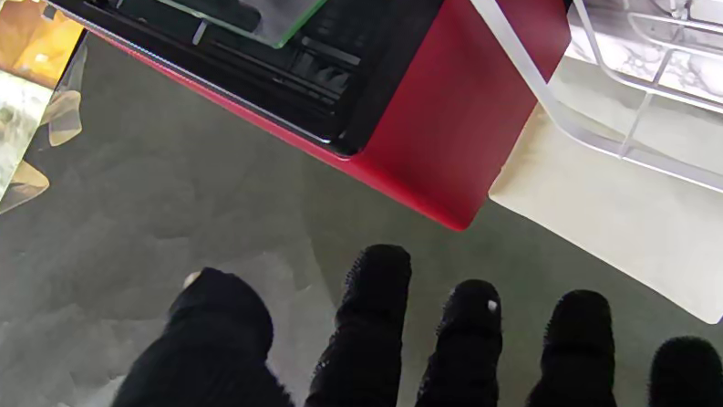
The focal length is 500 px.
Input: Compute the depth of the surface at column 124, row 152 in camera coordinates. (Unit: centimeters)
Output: 91.8
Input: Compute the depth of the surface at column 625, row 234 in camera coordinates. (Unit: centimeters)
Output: 54.1
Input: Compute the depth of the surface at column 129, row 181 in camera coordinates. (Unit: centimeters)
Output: 90.0
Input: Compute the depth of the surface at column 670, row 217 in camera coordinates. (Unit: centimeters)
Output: 52.1
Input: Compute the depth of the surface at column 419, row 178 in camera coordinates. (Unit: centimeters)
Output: 30.4
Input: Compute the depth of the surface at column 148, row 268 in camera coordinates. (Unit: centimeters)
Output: 83.9
